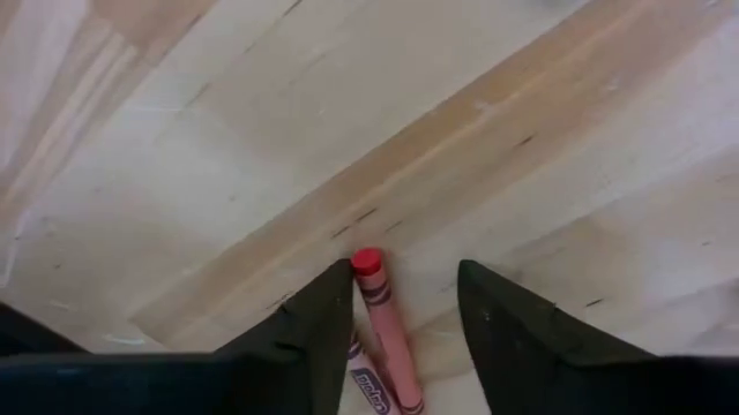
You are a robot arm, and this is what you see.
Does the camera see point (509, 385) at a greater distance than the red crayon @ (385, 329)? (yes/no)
No

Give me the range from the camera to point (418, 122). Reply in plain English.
82 millimeters.

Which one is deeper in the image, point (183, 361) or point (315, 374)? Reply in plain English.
Point (315, 374).

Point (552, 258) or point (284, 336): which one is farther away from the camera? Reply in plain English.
Point (552, 258), it's more distant.

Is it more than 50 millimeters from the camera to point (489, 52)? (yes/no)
Yes

